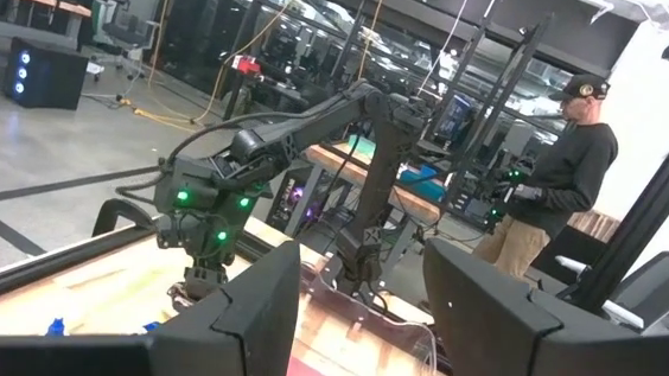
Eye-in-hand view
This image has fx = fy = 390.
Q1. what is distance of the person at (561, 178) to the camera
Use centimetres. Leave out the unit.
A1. 190.3

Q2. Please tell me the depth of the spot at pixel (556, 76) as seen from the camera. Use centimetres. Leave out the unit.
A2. 434.1

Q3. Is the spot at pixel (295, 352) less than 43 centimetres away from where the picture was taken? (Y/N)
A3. N

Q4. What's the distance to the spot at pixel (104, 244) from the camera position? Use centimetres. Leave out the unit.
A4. 62.7

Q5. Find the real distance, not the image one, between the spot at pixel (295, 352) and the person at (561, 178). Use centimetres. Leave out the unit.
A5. 179.3

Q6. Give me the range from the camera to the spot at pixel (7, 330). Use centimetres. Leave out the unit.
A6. 43.6

